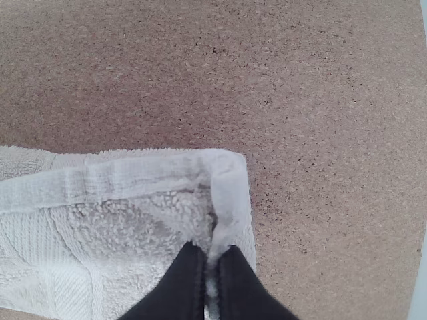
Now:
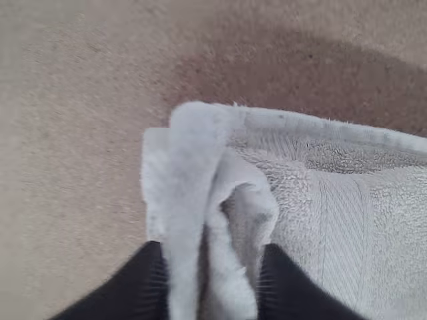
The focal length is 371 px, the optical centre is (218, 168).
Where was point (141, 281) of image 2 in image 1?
on the gripper
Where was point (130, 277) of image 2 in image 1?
on the gripper
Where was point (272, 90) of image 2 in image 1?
out of view
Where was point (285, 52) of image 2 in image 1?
out of view
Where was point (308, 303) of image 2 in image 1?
on the gripper
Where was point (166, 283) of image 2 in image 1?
on the gripper
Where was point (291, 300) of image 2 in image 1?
on the gripper
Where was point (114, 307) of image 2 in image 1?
on the gripper
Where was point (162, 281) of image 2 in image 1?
on the gripper
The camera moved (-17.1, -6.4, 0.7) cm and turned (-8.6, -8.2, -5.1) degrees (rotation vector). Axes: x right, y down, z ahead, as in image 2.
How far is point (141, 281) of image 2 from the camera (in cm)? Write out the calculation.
Match in image 1: it moves with the camera, so can't triangulate
Estimated depth ≈ 6.7 cm
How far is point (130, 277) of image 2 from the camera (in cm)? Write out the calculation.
Match in image 1: it moves with the camera, so can't triangulate
Estimated depth ≈ 6.9 cm
